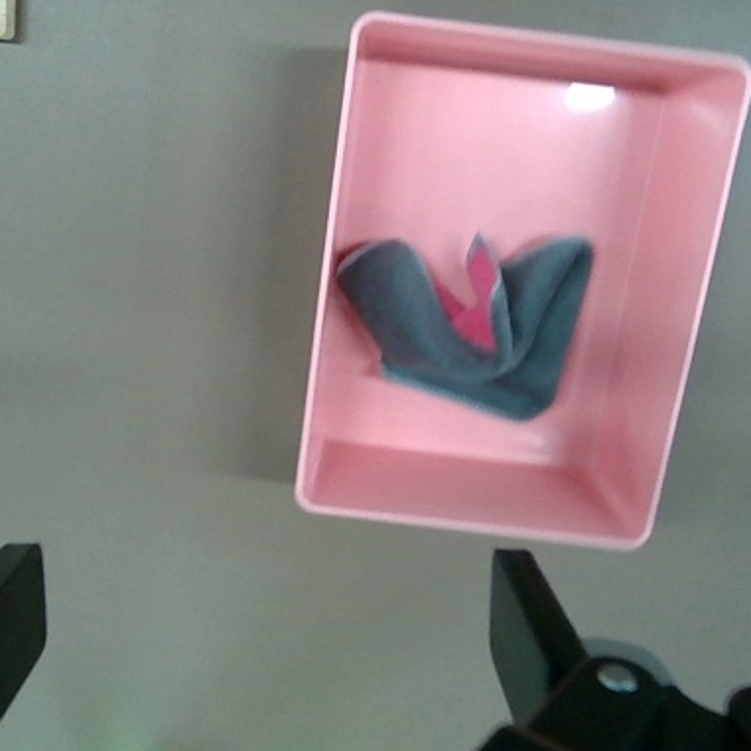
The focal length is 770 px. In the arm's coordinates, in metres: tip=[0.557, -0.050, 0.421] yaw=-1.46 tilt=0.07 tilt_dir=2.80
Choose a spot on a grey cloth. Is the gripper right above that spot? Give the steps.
Grey cloth: at (511, 379)
Going straight down, the gripper lands at: (319, 292)
Gap right in the picture ≈ 0.139 m
Gap up in the picture ≈ -0.082 m
Picture right, in the arm's axes = (cos(yaw), sin(yaw)) = (cos(-1.46), sin(-1.46)) = (0.111, -0.994)
Picture up, in the arm's axes = (-sin(yaw), cos(yaw)) = (0.994, 0.111)
Move = gap right × picture right + gap up × picture up = 0.139 × (0.111, -0.994) + (-0.082) × (0.994, 0.111) = (-0.066, -0.147) m
Goal = tip + move = (0.557, -0.050) + (-0.066, -0.147) = (0.491, -0.197) m
Length of the move = √((-0.066)² + (-0.147)²) = 0.161 m
Lined up (within 0.02 m)? 0.161 ≥ 0.02, so no
